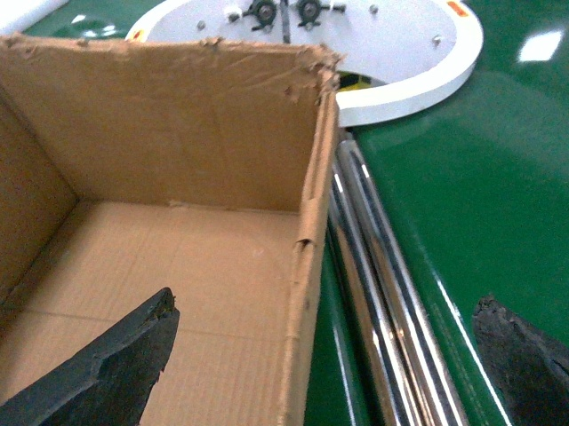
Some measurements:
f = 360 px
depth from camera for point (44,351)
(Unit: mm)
About 319 mm from the camera.
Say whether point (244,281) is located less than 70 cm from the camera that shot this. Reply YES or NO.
YES
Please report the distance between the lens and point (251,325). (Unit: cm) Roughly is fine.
The depth is 33 cm.
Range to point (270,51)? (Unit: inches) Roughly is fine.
Approximately 10 in.
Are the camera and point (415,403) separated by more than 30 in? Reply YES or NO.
NO
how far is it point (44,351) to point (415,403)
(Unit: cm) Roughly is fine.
Roughly 33 cm in a straight line.
